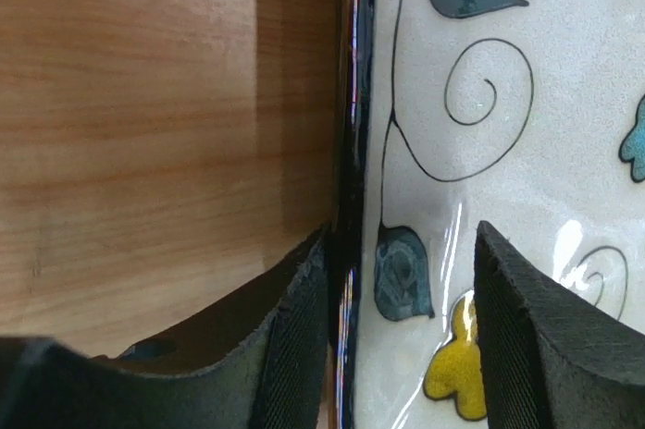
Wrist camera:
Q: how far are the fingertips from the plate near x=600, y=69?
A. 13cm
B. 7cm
B
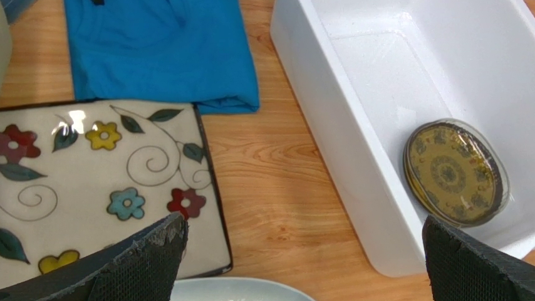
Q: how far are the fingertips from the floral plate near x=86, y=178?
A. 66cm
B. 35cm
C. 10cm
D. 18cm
B
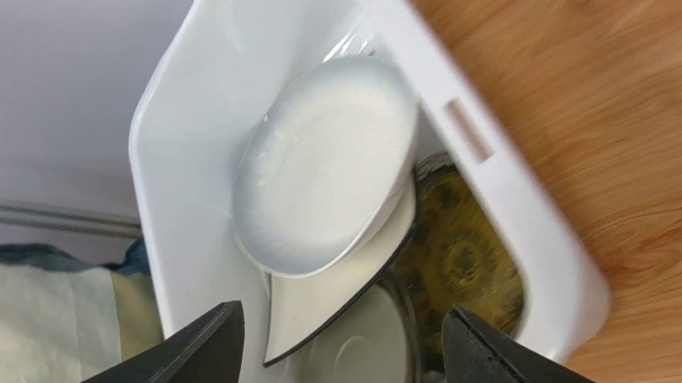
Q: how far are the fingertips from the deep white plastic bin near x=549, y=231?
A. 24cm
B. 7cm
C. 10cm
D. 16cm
C
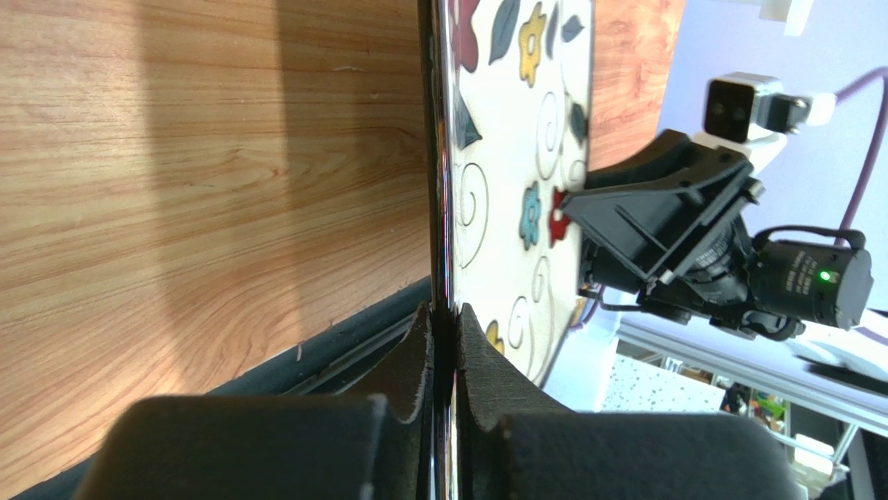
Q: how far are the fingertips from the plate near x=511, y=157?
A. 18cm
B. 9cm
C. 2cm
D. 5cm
B
